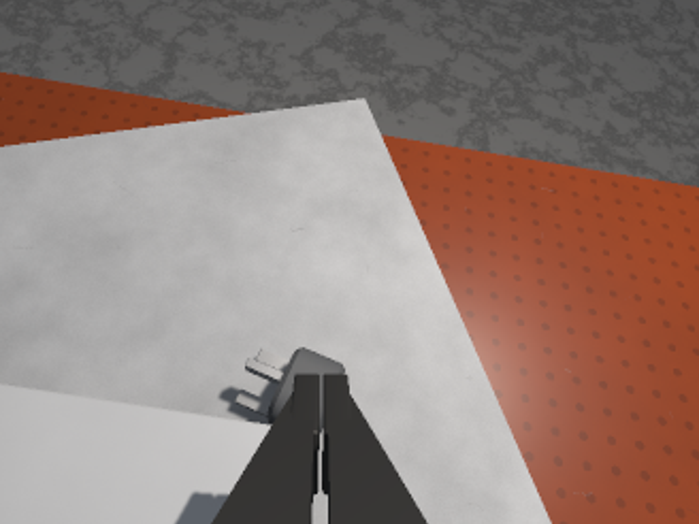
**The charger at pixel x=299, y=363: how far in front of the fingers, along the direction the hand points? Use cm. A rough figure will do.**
~7 cm

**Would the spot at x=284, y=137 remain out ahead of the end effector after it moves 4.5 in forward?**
yes

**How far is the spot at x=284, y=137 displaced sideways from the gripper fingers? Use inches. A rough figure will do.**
left by 1 in

